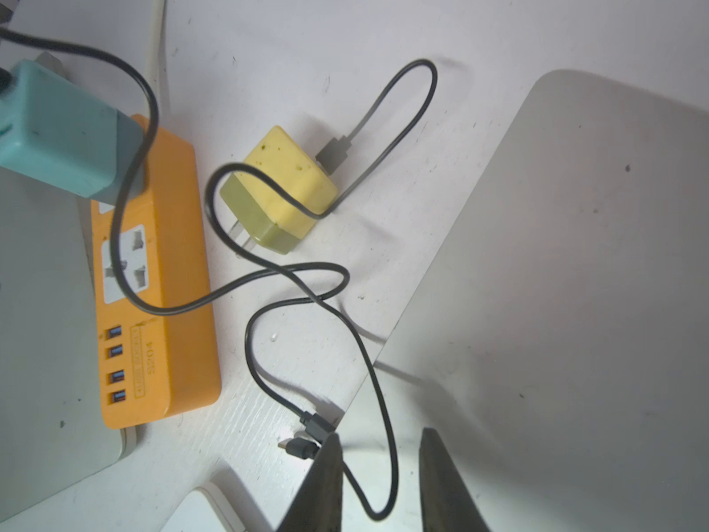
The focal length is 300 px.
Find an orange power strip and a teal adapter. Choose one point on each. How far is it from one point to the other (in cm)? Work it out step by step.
Orange power strip: pixel (160, 379), depth: about 14.4 cm
Teal adapter: pixel (62, 138), depth: about 13.0 cm
Offset in the image plane: about 10.8 cm
Depth offset = 14.4 - 13.0 = 1.4 cm
Distance = sqrt(offset in the image plane^2 + depth offset^2) = sqrt(10.8^2 + 1.4^2) = 10.9 cm
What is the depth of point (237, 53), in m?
0.198
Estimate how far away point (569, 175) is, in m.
0.121
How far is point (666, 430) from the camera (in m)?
0.100
